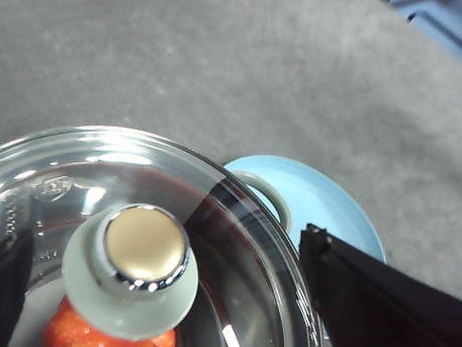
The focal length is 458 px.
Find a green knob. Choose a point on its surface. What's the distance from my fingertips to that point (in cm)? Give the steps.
Where the fingertips would meet: pixel (168, 241), depth ≈ 13.3 cm
Green knob: pixel (130, 269), depth ≈ 20.9 cm
Forward = object depth − fingertip depth = 20.9 − 13.3 = 7.6 cm
Right of the fingertips ≈ -1.7 cm
Down from the fingertips ≈ 2.8 cm
Total distance = √(forward² + right² + down²) = √(7.6² + (-1.7)² + 2.8²) = 8.3 cm
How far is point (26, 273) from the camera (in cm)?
12.6
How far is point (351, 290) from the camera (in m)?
0.105
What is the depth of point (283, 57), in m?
0.708
